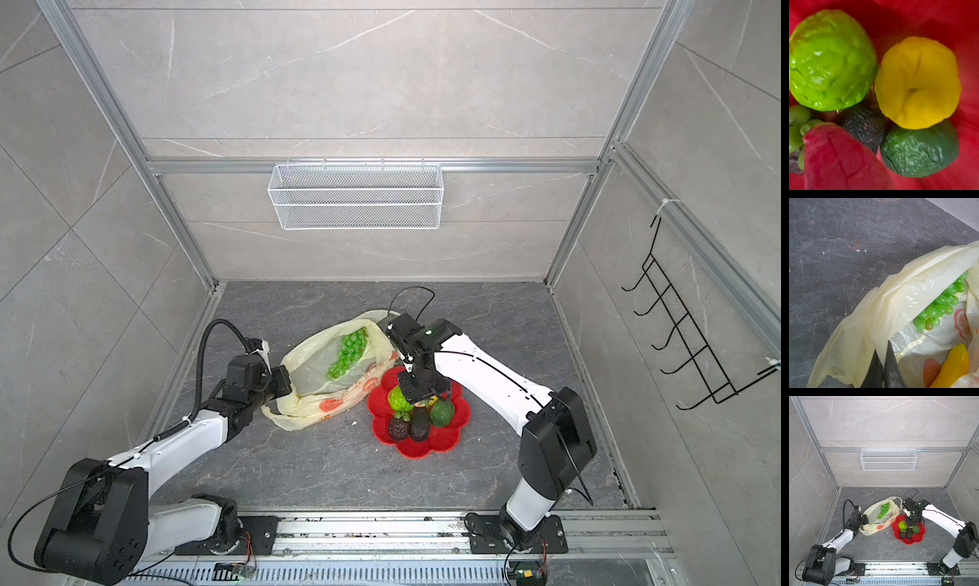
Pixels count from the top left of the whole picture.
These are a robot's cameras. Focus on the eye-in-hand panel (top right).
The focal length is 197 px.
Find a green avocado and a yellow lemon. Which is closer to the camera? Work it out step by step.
Green avocado: pixel (920, 149), depth ≈ 16.4 cm
Yellow lemon: pixel (919, 83), depth ≈ 13.4 cm
Compare the depths: 13.4 < 16.4
Answer: yellow lemon
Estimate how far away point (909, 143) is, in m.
0.168
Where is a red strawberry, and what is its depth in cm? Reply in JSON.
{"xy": [851, 189], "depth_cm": 7.3}
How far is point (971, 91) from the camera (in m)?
0.181
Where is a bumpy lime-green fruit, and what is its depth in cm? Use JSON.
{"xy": [830, 61], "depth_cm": 12.5}
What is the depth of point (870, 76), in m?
0.150
